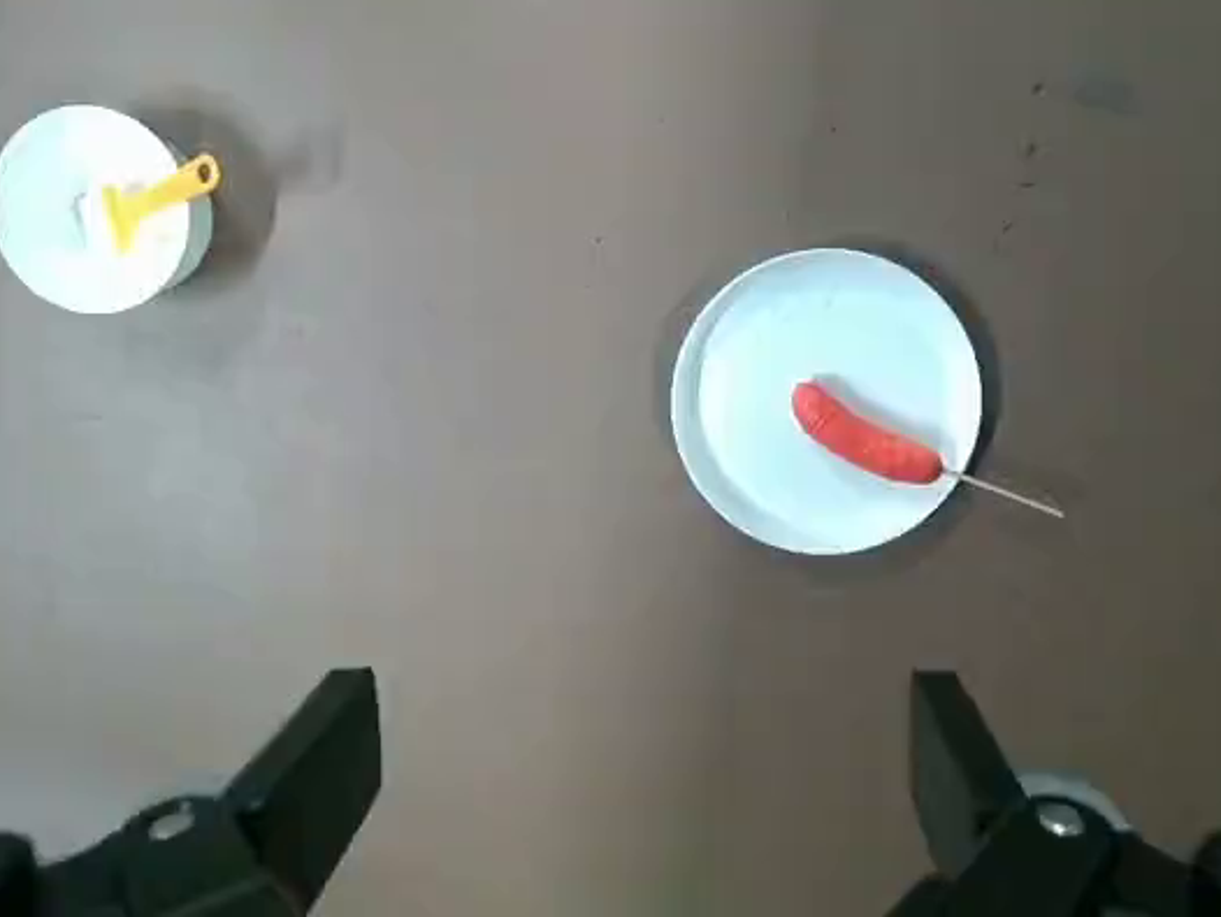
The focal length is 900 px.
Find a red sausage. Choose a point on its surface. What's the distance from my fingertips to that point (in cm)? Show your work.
Where the fingertips would meet: pixel (650, 678), depth ≈ 15.6 cm
Red sausage: pixel (864, 442), depth ≈ 52.5 cm
Ahead = object depth − fingertip depth = 52.5 − 15.6 = 36.9 cm
Right of the fingertips ≈ 10.5 cm
Down from the fingertips ≈ -0.9 cm
Distance = √(ahead² + right² + down²) = √(36.9² + 10.5² + (-0.9)²) = 38.4 cm
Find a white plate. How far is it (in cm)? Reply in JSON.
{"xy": [839, 314], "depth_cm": 54.0}
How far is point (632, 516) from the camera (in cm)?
56.4
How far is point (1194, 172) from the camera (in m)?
0.527
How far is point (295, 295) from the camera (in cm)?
55.7
